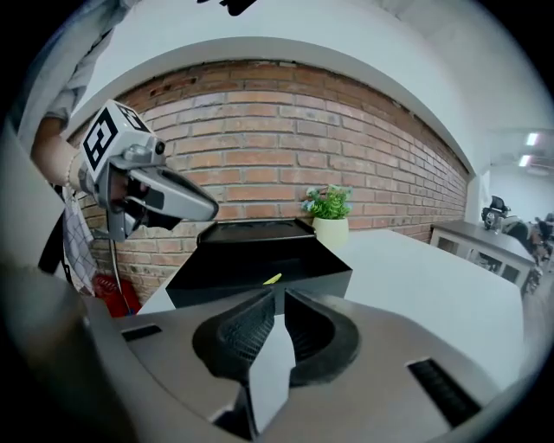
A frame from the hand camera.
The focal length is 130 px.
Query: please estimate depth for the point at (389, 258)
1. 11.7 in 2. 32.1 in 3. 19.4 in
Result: 1
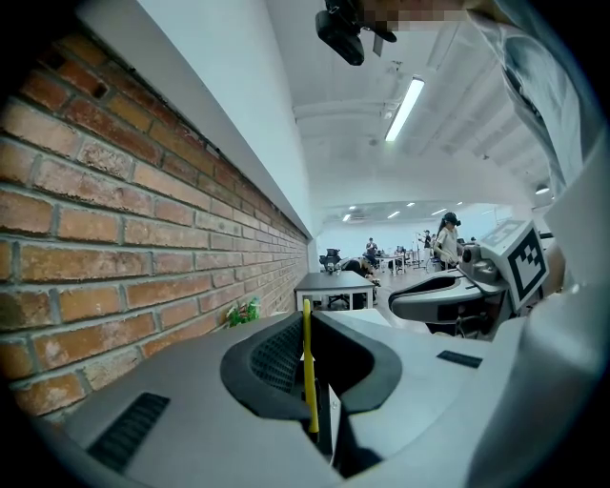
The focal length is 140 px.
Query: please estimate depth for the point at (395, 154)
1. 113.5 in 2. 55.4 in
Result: 1
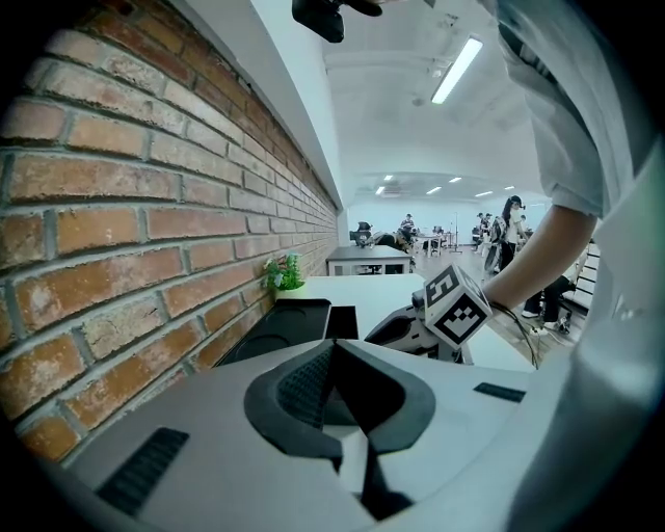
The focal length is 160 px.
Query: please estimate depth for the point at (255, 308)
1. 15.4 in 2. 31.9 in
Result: 1
